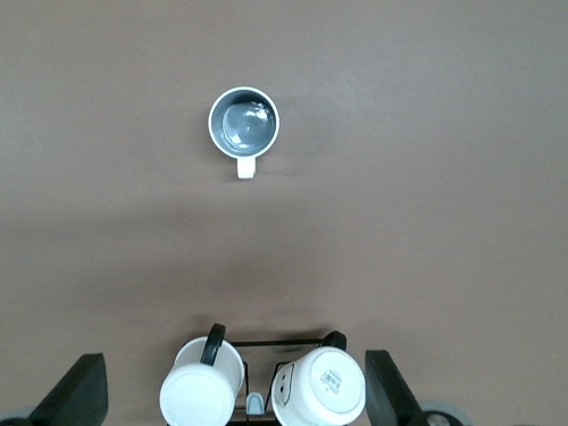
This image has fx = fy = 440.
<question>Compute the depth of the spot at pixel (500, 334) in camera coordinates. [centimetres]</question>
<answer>About 65.1 centimetres.</answer>
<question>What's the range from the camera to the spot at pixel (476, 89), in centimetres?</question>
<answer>About 59.1 centimetres.</answer>
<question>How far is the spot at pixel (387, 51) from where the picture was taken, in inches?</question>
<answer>The spot at pixel (387, 51) sits about 22.9 inches away.</answer>
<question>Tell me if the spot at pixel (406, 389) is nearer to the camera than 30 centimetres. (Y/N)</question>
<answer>Y</answer>
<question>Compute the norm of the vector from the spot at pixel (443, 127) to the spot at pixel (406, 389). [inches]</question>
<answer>~21.0 inches</answer>
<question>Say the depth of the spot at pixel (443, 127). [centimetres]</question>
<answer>Looks like 60.0 centimetres.</answer>
